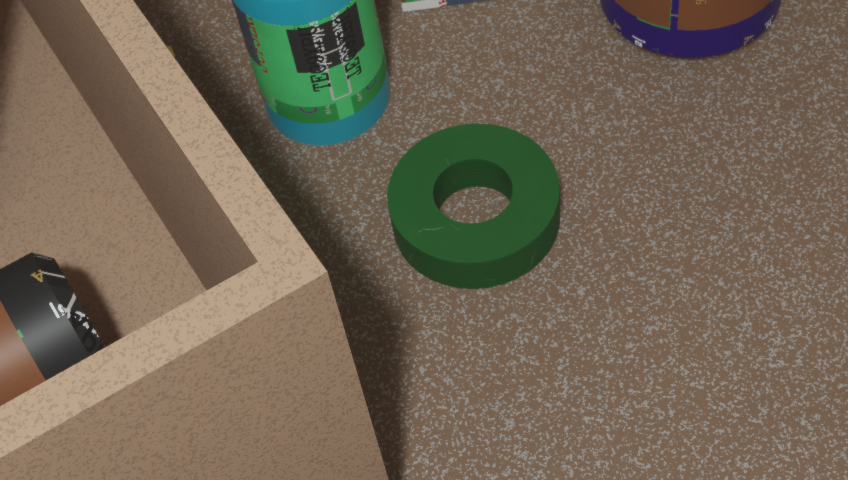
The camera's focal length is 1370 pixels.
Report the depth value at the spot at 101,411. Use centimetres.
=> approx. 34 cm
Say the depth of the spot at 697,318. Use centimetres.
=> approx. 53 cm
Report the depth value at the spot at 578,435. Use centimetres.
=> approx. 50 cm
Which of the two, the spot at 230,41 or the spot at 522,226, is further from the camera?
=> the spot at 230,41
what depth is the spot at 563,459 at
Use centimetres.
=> approx. 50 cm
